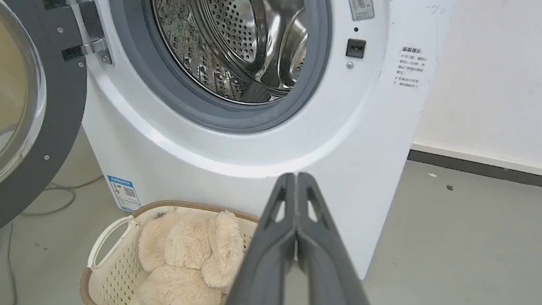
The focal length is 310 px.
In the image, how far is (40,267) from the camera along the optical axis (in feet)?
2.20

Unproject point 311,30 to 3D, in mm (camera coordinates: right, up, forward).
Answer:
(50, 152, 383)

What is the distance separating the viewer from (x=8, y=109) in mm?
423

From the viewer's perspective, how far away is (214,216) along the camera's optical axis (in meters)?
0.57

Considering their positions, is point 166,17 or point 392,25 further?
point 166,17

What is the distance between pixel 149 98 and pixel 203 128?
0.355ft

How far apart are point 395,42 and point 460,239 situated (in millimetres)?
607

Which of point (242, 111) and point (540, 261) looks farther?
point (540, 261)

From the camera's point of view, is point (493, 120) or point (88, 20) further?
point (493, 120)

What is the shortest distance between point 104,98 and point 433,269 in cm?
75.8

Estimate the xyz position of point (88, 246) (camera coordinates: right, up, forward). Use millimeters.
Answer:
(-423, -217, 715)

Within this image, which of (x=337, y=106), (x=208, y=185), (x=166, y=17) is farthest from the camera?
(x=166, y=17)

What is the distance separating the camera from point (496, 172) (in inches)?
34.58

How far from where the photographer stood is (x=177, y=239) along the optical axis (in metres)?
0.54

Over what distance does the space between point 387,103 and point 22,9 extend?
0.48m

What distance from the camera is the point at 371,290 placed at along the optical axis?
616 mm

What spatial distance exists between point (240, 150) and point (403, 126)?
0.889 feet

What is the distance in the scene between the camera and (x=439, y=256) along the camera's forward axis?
68.2 centimetres

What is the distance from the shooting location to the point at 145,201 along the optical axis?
70.2cm

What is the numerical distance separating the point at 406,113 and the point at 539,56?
0.60 m

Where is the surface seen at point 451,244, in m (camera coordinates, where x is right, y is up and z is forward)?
(0.442, -0.227, 0.708)

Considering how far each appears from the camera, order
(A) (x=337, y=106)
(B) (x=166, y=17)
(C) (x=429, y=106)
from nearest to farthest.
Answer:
1. (A) (x=337, y=106)
2. (B) (x=166, y=17)
3. (C) (x=429, y=106)

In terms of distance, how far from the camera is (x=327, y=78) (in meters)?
0.41
